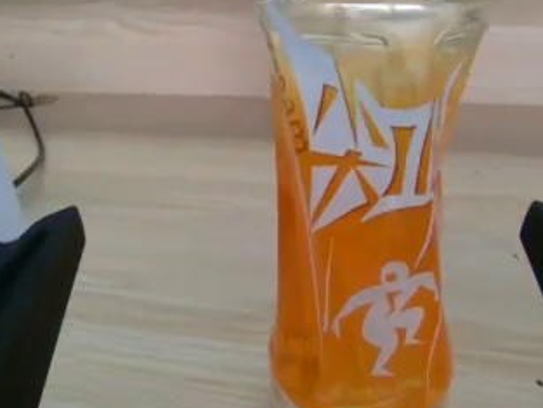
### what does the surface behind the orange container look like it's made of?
light-coloured wood

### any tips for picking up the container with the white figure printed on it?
grip gently, keep upright

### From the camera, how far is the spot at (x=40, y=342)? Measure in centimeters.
9.4 centimeters.

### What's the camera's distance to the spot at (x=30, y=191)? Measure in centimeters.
43.6 centimeters.

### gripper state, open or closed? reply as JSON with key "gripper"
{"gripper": "open"}

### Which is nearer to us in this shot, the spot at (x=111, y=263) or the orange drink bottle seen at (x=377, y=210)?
The orange drink bottle seen at (x=377, y=210).

